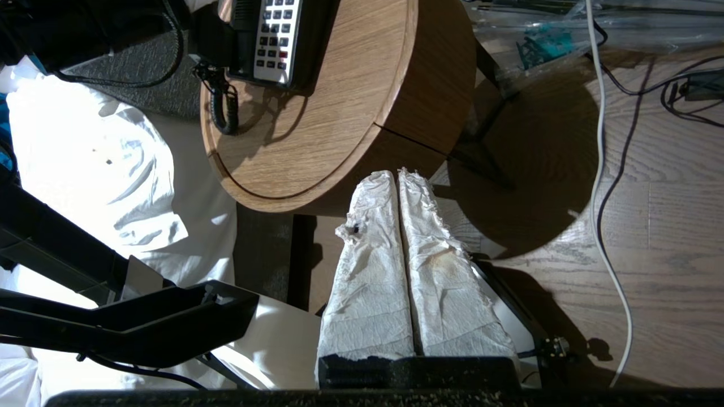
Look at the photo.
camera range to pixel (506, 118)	88.8 centimetres
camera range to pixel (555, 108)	82.0 centimetres
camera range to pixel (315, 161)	41.5 centimetres
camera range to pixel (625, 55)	74.3 centimetres
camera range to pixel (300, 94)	43.5 centimetres
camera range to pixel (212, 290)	38.6 centimetres
